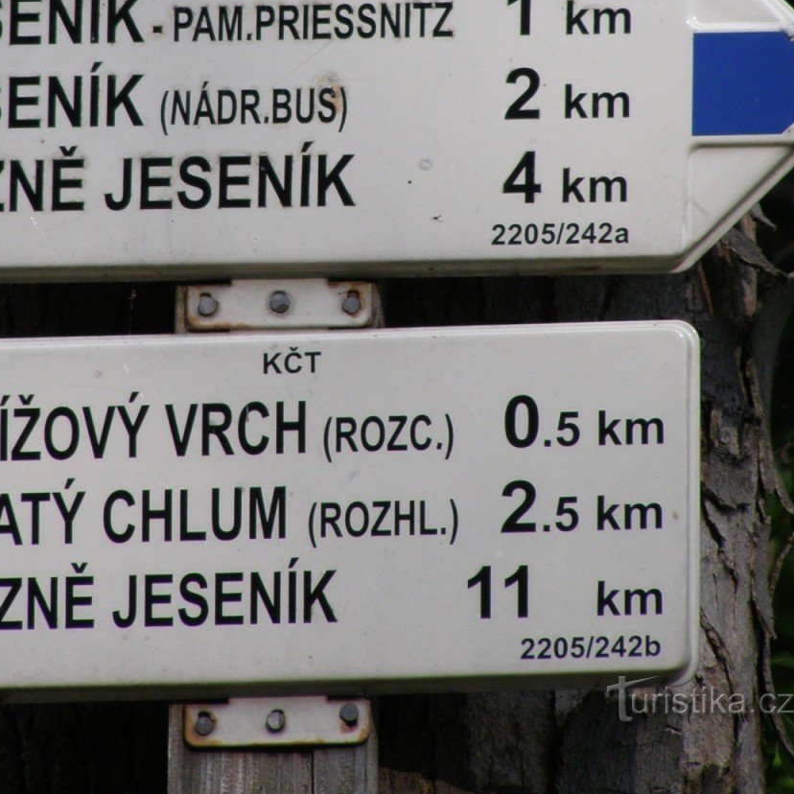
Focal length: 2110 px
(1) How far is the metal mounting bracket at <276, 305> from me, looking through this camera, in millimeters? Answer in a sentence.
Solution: From the viewpoint of this photo, the metal mounting bracket at <276, 305> is 880 millimeters away.
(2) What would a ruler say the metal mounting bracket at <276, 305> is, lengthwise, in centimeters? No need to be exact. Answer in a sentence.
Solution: At its longest, the metal mounting bracket at <276, 305> measures roughly 8 centimeters.
